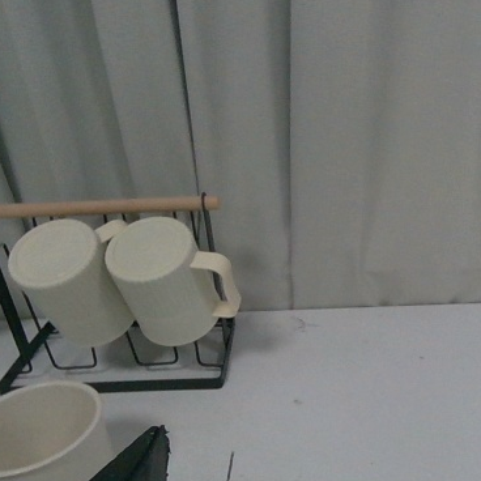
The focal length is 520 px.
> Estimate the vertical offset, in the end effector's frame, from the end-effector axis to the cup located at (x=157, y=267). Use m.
0.112 m down.
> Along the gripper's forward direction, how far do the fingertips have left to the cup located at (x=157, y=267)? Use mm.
Around 311 mm.
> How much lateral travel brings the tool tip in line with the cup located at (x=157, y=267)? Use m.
0.140 m to the left.
